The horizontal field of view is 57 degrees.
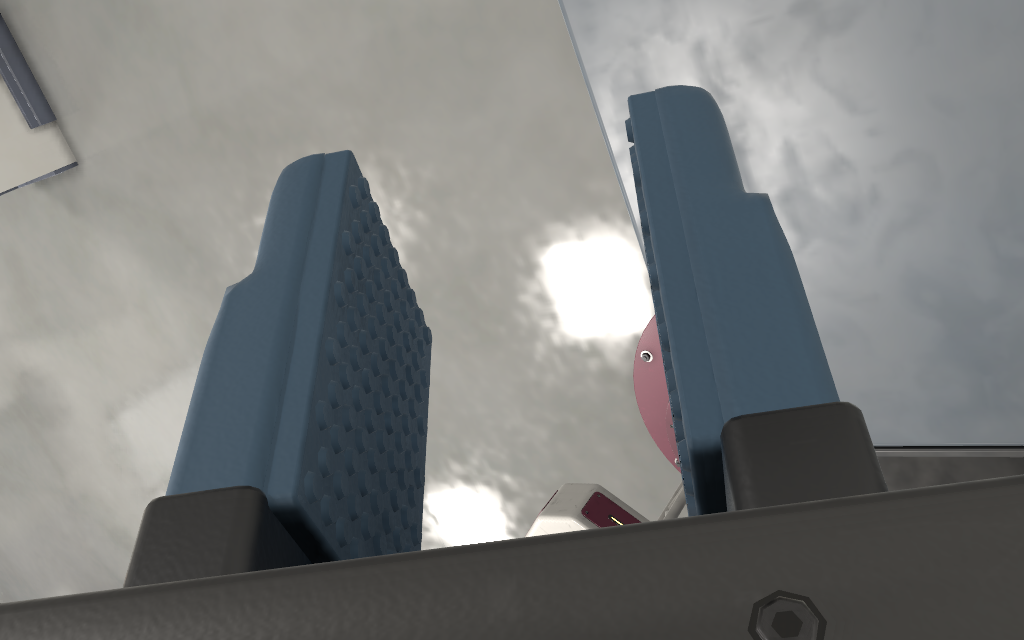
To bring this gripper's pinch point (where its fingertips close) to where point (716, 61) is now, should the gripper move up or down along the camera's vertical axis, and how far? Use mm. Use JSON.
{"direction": "up", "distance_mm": 114}

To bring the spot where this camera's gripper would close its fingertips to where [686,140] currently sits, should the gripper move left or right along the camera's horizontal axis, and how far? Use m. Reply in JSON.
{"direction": "right", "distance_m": 0.019}

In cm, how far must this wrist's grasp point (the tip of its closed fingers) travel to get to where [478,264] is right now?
193.1

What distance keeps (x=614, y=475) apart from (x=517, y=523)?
0.378 m

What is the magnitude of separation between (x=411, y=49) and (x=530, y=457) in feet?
3.229

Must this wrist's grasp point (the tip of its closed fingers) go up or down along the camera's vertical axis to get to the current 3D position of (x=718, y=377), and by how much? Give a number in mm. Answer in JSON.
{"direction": "down", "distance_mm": 17}

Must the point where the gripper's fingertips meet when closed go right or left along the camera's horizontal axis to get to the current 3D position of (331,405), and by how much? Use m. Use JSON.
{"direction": "left", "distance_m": 0.019}

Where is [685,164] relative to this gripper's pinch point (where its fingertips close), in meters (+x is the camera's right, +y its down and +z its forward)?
(0.018, -0.004, -0.029)

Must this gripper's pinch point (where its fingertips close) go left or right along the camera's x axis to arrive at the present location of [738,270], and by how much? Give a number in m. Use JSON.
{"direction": "right", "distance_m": 0.021}

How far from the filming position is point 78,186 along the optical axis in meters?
2.695

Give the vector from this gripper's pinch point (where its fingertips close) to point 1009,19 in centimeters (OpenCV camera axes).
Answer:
(20.4, -11.1, 25.8)

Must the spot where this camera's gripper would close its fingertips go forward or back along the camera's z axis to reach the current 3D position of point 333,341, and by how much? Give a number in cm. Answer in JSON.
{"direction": "back", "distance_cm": 3.2}

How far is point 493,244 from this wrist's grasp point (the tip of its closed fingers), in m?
1.884

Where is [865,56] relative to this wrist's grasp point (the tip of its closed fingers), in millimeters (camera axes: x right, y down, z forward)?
(158, -106, 293)

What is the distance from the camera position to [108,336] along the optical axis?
301.0 cm

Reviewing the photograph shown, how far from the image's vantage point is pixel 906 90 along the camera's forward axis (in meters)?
0.422

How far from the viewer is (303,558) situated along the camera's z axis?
0.299 feet

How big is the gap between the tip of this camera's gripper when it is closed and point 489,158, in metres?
1.803

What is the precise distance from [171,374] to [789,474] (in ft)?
10.014

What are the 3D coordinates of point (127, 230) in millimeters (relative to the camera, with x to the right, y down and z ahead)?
(-1090, -254, 2675)
